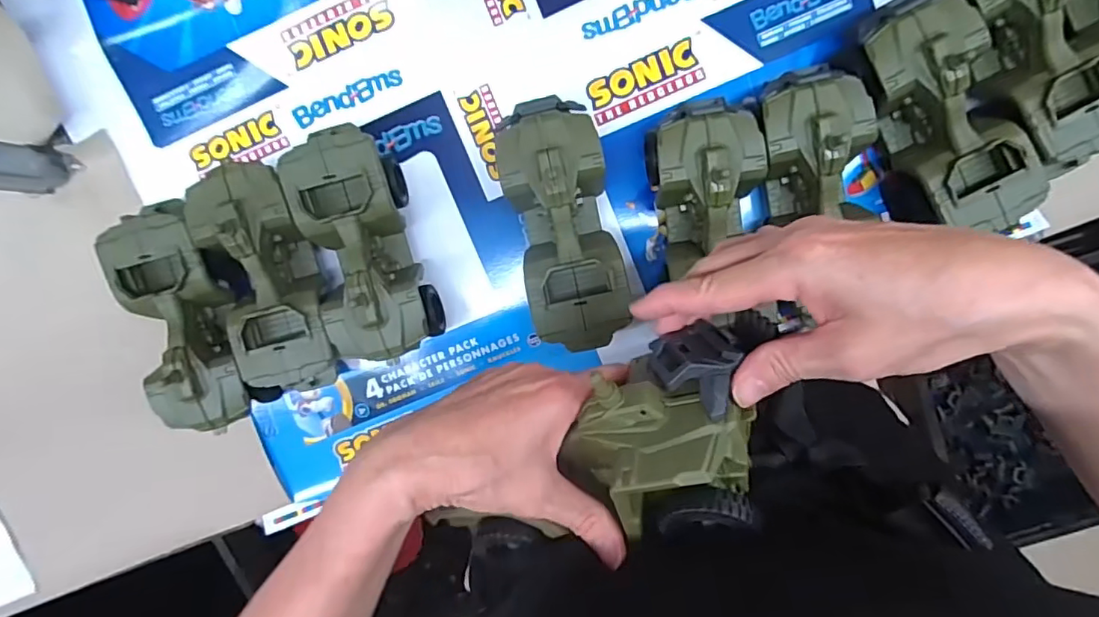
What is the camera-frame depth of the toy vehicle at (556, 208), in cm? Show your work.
Edge pixels: (536, 98), (593, 349)
True size parallel to the image plane ≈ 21.0 cm
Size in the image = √((593 − 536)² + (349 − 98)²) = 257 px
Focal length ≈ 560 px
Distance from the camera = focal length × true size ÷ size in the image = 560 × 21.0 ÷ 257 = 45.8 cm
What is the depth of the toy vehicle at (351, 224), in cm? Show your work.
Edge pixels: (325, 128), (396, 356)
True size parallel to the image plane ≈ 19.7 cm
Size in the image = √((396 − 325)² + (356 − 128)²) = 239 px
Distance from the camera = focal length × true size ÷ size in the image = 560 × 19.7 ÷ 239 = 46.2 cm
